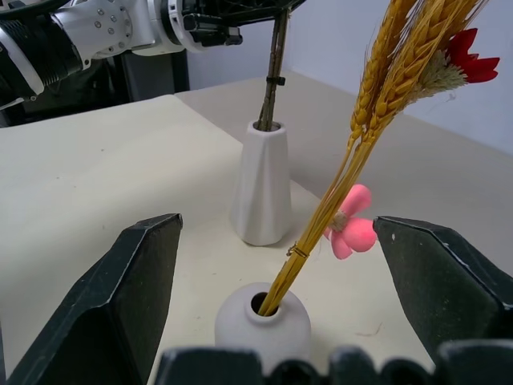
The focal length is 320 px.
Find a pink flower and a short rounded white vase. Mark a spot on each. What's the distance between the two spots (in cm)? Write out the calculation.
Pink flower: pixel (357, 236), depth ≈ 18.3 cm
Short rounded white vase: pixel (278, 336), depth ≈ 20.5 cm
Offset in the image plane ≈ 8.1 cm
Depth offset = 20.5 - 18.3 = 2.2 cm
Straight-line distance = √(offset in the image plane² + depth offset²) = √(8.1² + 2.2²) = 8.4 cm
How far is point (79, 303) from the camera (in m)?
0.06
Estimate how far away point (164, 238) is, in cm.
8.6
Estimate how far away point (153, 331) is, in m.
0.07
